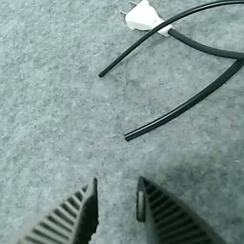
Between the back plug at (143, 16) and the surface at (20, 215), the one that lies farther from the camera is the back plug at (143, 16).
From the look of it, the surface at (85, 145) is 18.8 cm from the camera.
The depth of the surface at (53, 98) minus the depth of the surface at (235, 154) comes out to 5.8 cm.
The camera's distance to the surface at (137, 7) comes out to 21.6 cm.
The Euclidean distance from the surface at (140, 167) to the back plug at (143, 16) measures 10.8 cm.
